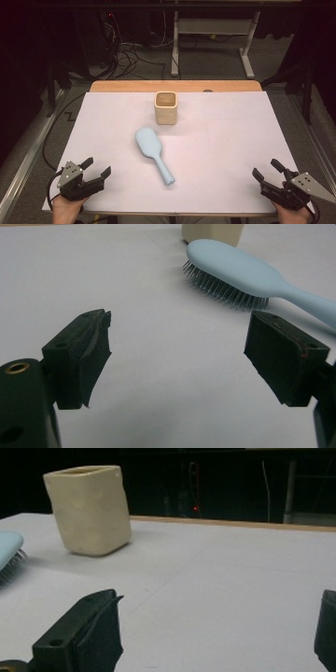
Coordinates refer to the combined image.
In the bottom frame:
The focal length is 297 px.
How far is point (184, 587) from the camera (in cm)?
31.3
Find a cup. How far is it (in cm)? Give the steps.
Position in the image: (88, 508)
Edges: (55, 517), (127, 504)
Span in pixels = √((127 − 55)² + (517 − 504)²) = 73 px
True span ≈ 9.7 cm
Distance = focal length × true span ÷ span in pixels = 297 × 9.7 ÷ 73 = 39.5 cm
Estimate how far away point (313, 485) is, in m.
1.54
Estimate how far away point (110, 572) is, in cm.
36.1
